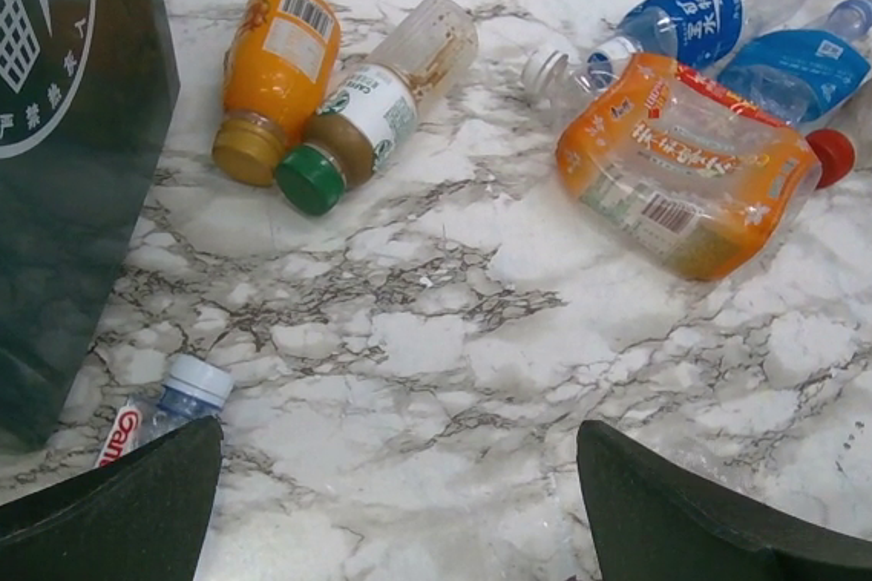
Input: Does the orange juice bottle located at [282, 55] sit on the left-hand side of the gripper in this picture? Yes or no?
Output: yes
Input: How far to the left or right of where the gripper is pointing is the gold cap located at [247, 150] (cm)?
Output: left: 9.7 centimetres
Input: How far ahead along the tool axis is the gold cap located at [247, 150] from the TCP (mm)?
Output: 236 millimetres
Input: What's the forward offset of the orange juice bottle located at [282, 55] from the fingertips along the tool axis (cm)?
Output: 28.2 centimetres
